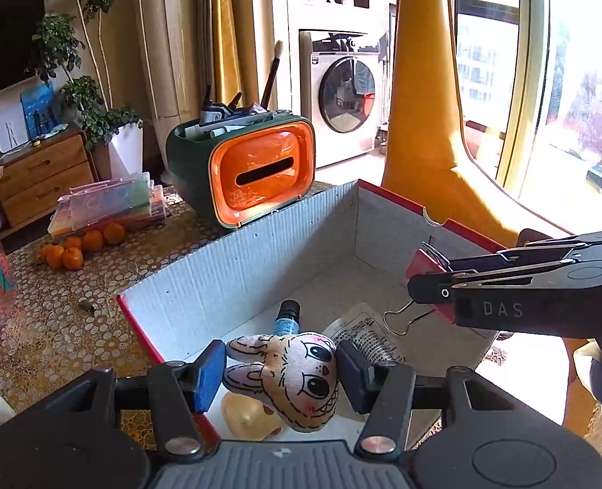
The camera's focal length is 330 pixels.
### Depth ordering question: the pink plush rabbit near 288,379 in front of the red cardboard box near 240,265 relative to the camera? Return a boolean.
true

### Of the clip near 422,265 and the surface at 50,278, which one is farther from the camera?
the surface at 50,278

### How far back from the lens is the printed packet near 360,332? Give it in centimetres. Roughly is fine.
29 cm

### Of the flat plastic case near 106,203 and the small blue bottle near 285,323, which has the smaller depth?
the small blue bottle

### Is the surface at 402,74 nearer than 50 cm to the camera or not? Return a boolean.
false

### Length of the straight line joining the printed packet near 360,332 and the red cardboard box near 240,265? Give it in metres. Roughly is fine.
0.13 m

